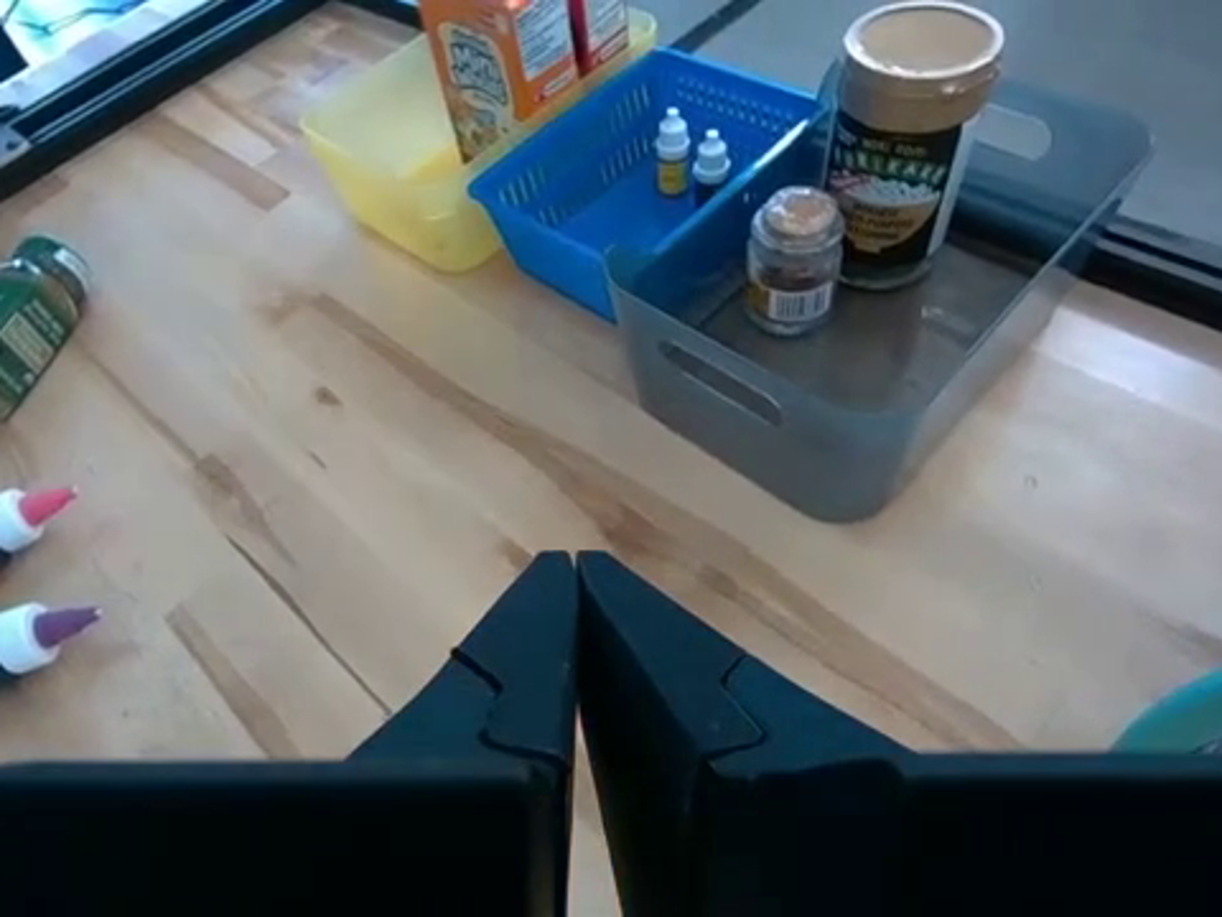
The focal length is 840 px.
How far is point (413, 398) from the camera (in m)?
0.419
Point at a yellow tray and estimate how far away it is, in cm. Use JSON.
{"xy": [375, 128], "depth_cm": 50.6}
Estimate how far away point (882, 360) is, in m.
0.378
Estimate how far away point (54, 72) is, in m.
0.690
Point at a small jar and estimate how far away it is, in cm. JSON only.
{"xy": [795, 250], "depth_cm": 35.7}
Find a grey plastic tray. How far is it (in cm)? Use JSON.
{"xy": [823, 408], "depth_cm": 27.5}
